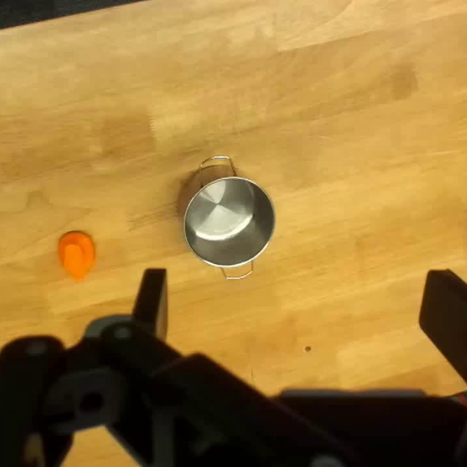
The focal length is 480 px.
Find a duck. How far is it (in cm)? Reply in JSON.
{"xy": [76, 254], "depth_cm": 49.4}
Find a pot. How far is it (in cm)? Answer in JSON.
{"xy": [229, 224], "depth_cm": 54.1}
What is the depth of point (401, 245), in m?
0.593
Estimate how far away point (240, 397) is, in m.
0.086
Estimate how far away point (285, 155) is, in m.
0.527
